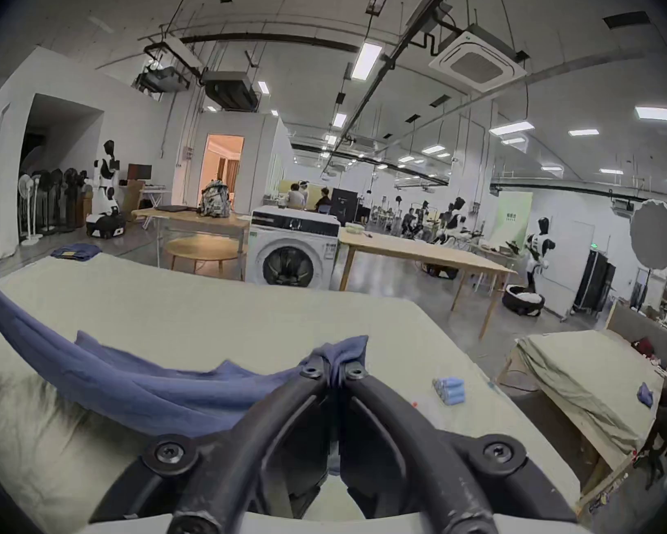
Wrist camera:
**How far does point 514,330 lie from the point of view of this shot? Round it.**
roughly 231 centimeters

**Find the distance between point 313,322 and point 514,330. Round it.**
roughly 287 centimeters

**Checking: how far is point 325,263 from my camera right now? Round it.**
roughly 157 centimeters

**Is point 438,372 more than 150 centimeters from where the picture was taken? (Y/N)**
N

